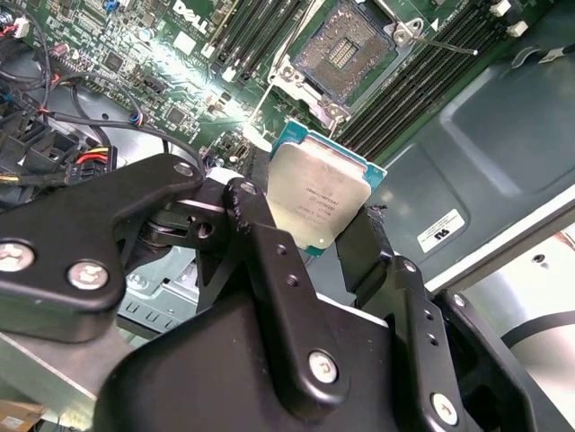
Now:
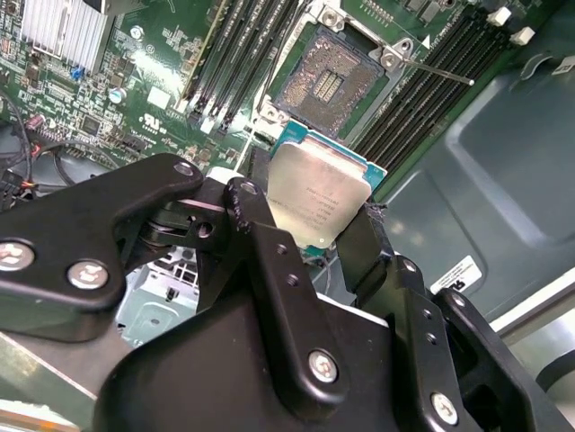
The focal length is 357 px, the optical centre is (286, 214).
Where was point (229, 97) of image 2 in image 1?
[252, 51]
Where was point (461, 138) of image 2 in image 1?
[454, 117]
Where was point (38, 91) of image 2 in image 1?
[67, 19]
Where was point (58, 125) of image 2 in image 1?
[81, 57]
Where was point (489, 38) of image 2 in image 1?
[489, 28]
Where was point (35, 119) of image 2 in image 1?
[60, 47]
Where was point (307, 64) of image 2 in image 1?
[328, 29]
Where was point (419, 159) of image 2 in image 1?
[414, 134]
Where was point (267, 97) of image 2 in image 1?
[286, 56]
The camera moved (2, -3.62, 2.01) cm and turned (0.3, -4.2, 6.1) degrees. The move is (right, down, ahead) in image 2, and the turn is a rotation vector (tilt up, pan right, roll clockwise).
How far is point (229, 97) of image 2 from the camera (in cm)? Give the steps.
Same point in image 1: (252, 51)
Lens distortion: small
Corrected for the turn = (252, 51) rotated by (-0.3, 4.2, -6.1) degrees = (261, 57)
Disparity in y = 57 − 97 = -40 px
Pixels from centre = 57 − 214 = -157 px
Depth = (focal length × move down − pixels from centre × move ahead) ÷ disparity = (357 × (-3.62) − (-157) × 2.01) ÷ (-40) = (-1292.34 − (-315.57)) ÷ (-40) = -976.77 ÷ (-40) = 24.4 cm
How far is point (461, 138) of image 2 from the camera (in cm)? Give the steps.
Same point in image 1: (454, 117)
Lens distortion: small
Corrected for the turn = (454, 117) rotated by (-0.3, 4.2, -6.1) degrees = (475, 96)
Disparity in y = 96 − 138 = -42 px
Pixels from centre = 96 − 214 = -118 px
Depth = (focal length × move down − pixels from centre × move ahead) ÷ disparity = (357 × (-3.62) − (-118) × 2.01) ÷ (-42) = (-1292.34 − (-237.18)) ÷ (-42) = -1055.16 ÷ (-42) = 25.1 cm
